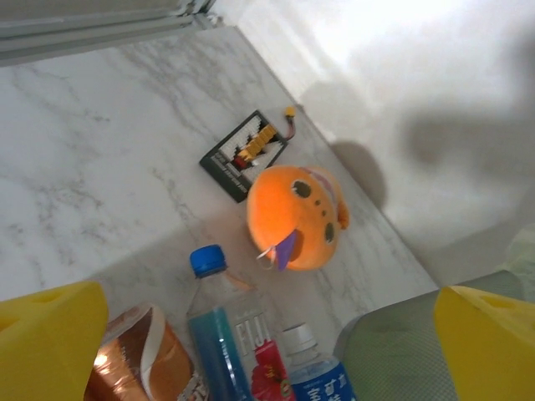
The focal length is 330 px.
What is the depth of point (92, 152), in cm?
29.9
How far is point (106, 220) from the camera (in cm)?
28.1
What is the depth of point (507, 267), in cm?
30.1
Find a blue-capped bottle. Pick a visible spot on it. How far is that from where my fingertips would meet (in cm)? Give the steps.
Where the fingertips would meet: pixel (269, 301), depth ~ 9.5 cm
Blue-capped bottle: pixel (219, 326), depth ~ 25.6 cm
Ahead = object depth - fingertip depth = 25.6 - 9.5 = 16.1 cm
Right of the fingertips ~ -3.8 cm
Down from the fingertips ~ 7.0 cm
Straight-line distance = sqrt(ahead**2 + right**2 + down**2) = sqrt(16.1**2 + (-3.8)**2 + 7.0**2) = 18.0 cm
